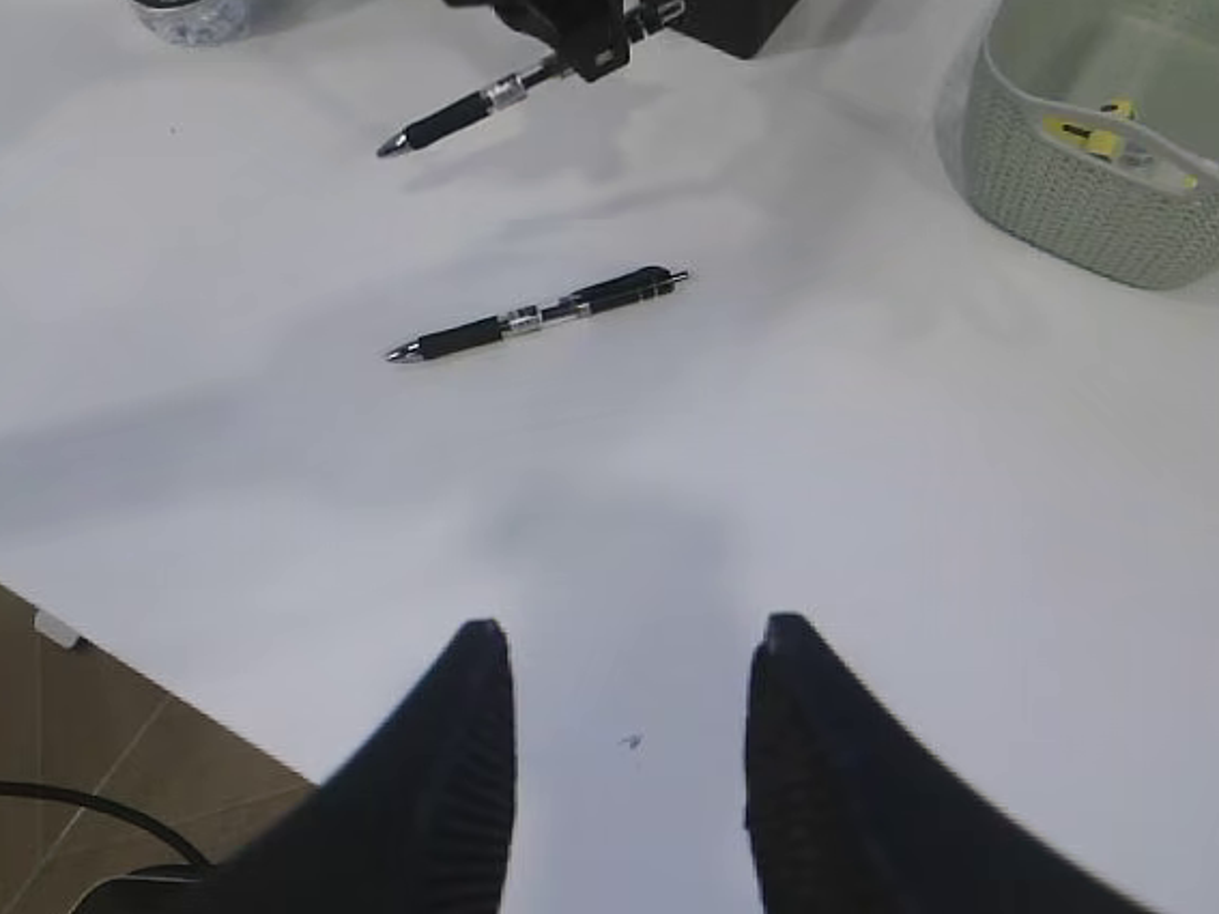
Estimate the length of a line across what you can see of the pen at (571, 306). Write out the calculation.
Real size ≈ 14.5 cm
Opposite edges: (392, 361), (684, 272)
Size in the image = √((684 − 392)² + (361 − 272)²) = 305 px
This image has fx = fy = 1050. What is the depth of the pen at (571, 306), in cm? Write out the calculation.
Depth = focal length × real size ÷ size in the image = 1050 × 14.5 ÷ 305 = 49.9 cm
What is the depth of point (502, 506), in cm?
45.7
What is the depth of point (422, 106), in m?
0.575
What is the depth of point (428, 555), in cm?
44.8
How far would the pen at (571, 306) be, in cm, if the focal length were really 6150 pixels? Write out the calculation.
Depth = focal length × real size ÷ size in the image = 6150 × 14.5 ÷ 305 = 292.4 cm
